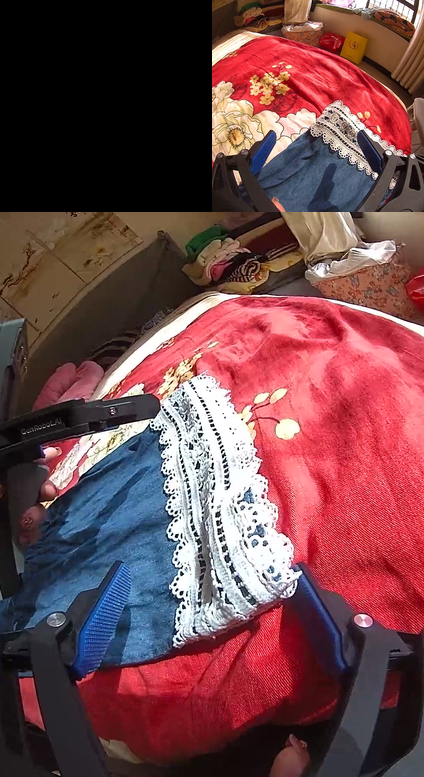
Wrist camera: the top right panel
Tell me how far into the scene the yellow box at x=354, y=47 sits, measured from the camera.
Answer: 101.1 cm
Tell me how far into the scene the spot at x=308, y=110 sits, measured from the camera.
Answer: 17.1 cm
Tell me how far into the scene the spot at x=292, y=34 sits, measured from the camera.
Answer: 97.7 cm
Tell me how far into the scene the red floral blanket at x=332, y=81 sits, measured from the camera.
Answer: 20.9 cm
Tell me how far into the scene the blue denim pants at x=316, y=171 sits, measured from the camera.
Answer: 11.0 cm
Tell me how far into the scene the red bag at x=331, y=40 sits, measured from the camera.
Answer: 113.1 cm
